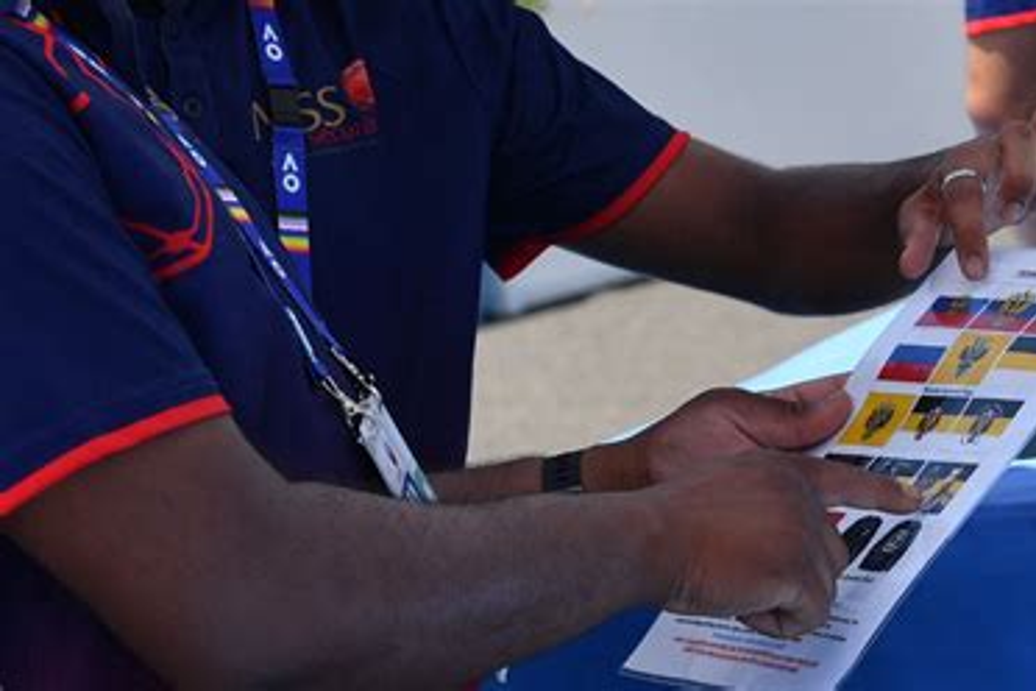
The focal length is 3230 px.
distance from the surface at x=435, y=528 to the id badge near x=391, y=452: 18cm
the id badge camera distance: 241cm
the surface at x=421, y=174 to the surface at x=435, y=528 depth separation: 45cm
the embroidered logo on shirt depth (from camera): 262cm
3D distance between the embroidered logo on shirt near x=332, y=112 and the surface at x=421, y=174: 11cm
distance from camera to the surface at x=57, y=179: 215cm
